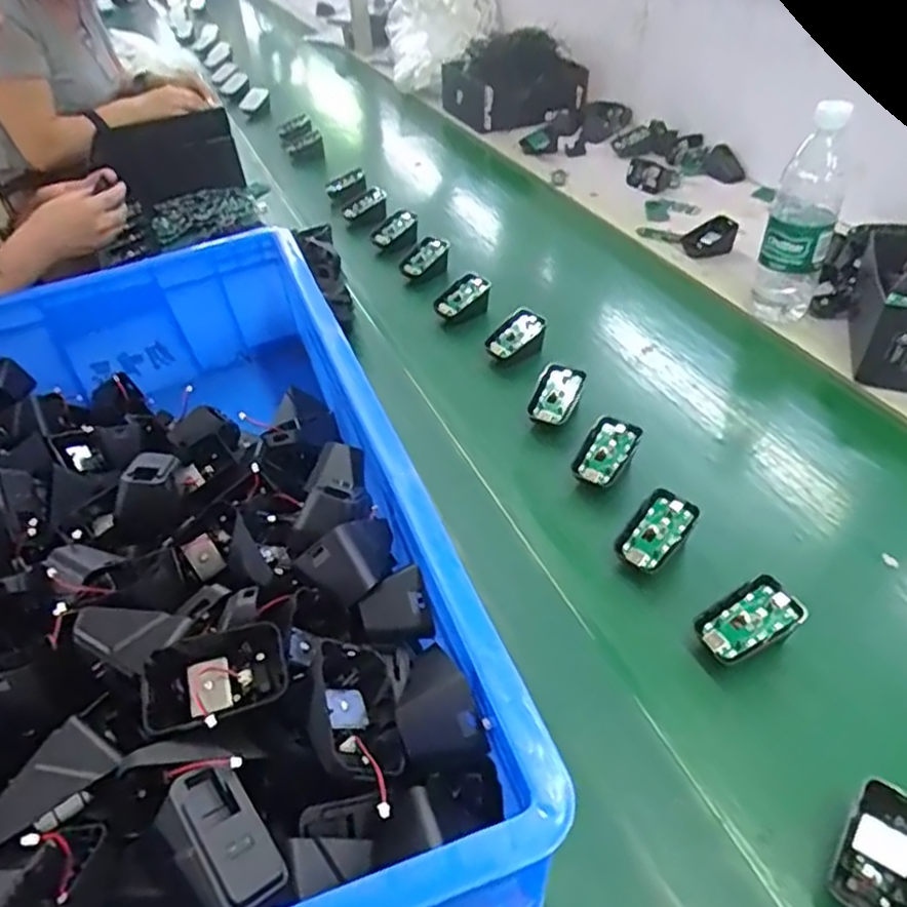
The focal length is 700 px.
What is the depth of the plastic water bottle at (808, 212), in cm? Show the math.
Edge pixels: (838, 99), (772, 322)
True size ~ 25.2 cm
Apparent size = sqrt((838 - 772)**2 + (322 - 99)**2) = 233 px
Depth = focal length * true size / apparent size = 700 * 25.2 / 233 = 75.7 cm
